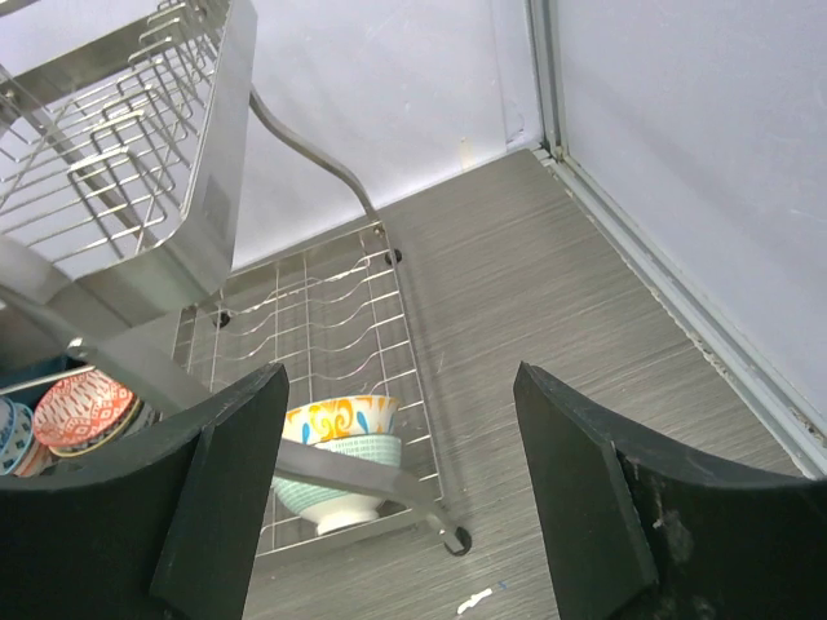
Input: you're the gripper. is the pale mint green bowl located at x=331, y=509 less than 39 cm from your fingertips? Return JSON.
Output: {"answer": true}
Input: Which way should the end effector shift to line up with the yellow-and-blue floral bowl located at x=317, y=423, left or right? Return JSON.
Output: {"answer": "left"}
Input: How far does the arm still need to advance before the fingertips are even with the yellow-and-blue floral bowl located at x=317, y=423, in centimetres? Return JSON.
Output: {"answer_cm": 11.3}
